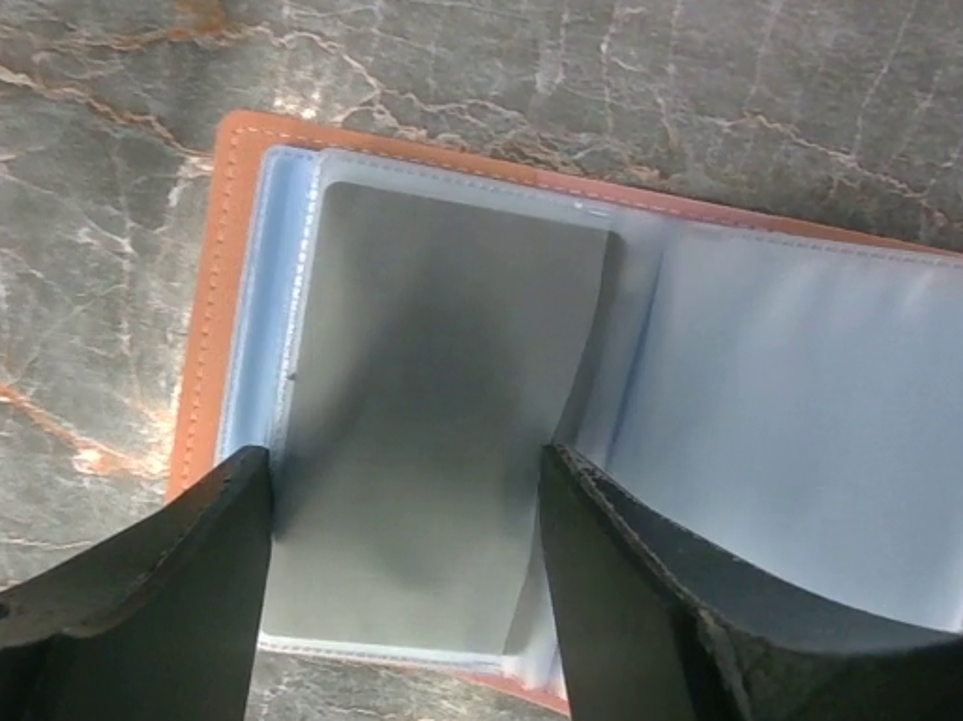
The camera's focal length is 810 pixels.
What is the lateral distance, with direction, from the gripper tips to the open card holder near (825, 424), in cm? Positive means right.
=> +6.7
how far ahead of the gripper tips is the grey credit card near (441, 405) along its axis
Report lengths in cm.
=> 0.7
